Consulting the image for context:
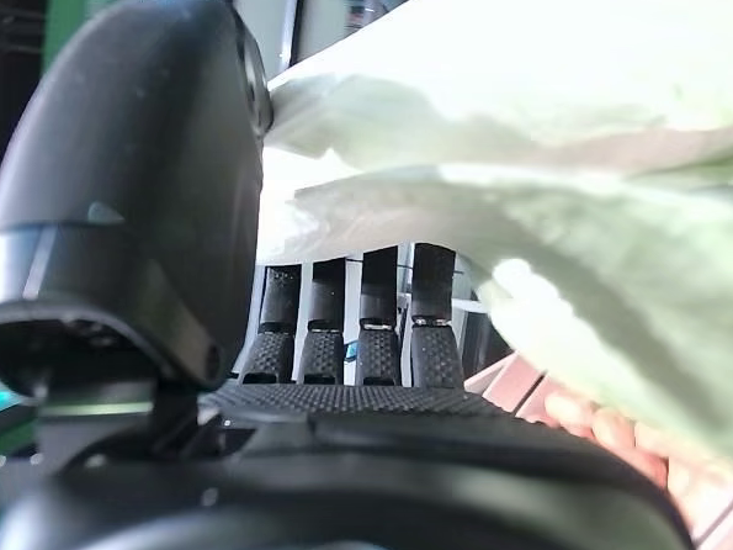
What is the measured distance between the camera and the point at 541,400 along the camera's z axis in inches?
23.59

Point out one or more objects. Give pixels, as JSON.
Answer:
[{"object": "cabbage", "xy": [534, 168]}]

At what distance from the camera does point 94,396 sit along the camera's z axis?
4.4cm

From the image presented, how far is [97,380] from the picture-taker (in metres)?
0.045

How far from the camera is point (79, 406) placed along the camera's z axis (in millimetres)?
44

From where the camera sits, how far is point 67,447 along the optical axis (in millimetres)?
43
